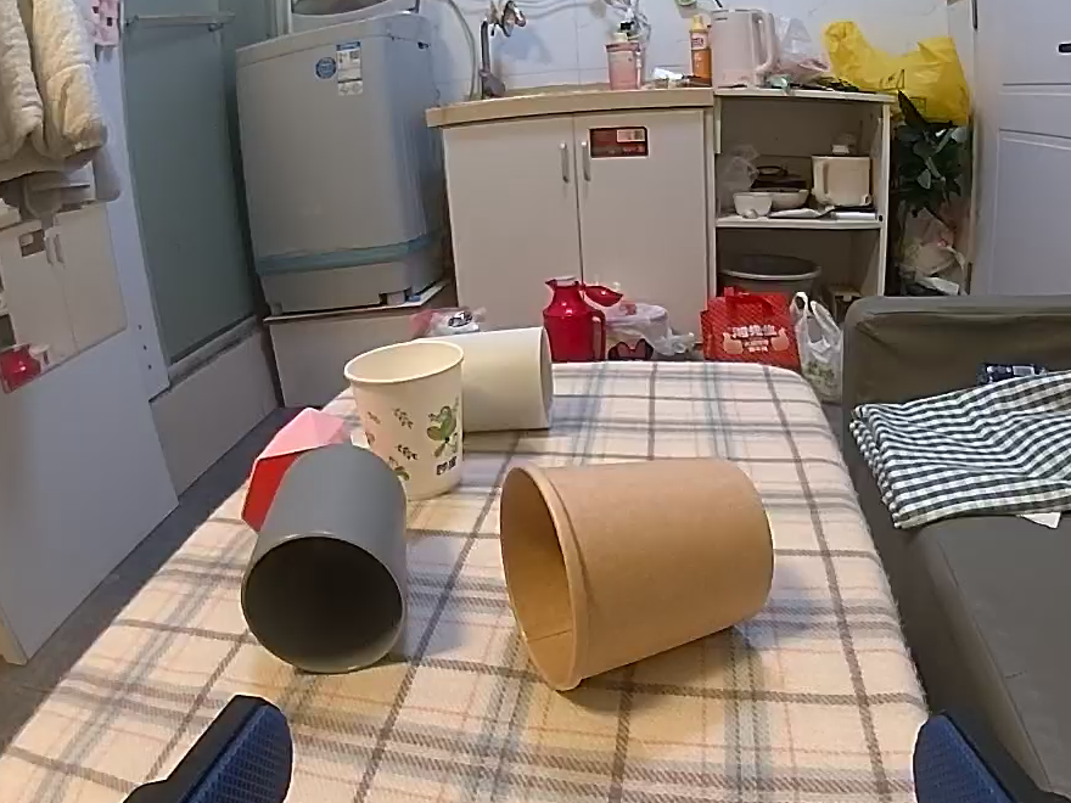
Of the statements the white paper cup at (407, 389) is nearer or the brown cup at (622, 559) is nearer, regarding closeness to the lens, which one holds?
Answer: the brown cup is nearer
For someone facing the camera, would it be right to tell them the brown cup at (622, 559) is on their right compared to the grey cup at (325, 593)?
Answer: no
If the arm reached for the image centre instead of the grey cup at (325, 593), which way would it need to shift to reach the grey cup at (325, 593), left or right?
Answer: left
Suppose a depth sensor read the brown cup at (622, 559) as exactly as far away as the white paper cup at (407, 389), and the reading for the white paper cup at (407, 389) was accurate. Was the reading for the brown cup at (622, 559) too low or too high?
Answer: too high
